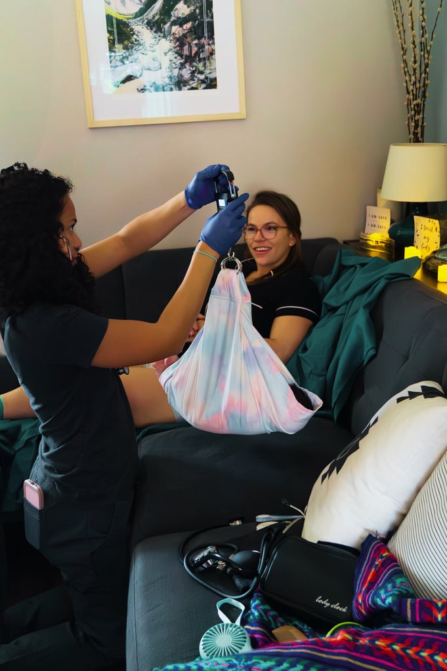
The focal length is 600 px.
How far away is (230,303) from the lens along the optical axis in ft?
5.03

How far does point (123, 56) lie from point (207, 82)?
330 millimetres

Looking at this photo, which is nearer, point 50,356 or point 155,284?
point 50,356

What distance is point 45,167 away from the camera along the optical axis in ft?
7.65

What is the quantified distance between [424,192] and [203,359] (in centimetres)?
111

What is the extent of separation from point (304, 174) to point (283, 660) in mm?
2048

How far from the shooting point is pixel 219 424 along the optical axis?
1.58 m

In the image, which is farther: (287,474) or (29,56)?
(29,56)

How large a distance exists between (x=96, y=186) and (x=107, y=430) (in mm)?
1294

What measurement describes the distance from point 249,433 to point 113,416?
0.38 metres

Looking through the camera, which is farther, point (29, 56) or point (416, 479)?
point (29, 56)

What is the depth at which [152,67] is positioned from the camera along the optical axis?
2.30 metres

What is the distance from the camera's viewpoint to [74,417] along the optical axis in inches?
53.8

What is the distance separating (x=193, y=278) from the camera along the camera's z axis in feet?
4.55

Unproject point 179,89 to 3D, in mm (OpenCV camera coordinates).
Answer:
(-172, -962, 2328)

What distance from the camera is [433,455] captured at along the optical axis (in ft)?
3.54

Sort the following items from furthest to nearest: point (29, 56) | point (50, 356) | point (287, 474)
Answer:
point (29, 56)
point (287, 474)
point (50, 356)

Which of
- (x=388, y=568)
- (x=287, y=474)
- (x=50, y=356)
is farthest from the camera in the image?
(x=287, y=474)

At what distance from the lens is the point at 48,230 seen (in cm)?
126

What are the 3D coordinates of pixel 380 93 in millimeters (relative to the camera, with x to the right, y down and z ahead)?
(643, -995, 2445)

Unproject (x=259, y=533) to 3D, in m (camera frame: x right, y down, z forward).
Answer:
(0.08, 0.44, 1.31)

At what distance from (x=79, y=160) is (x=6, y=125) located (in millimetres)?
293

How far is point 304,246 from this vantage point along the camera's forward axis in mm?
2436
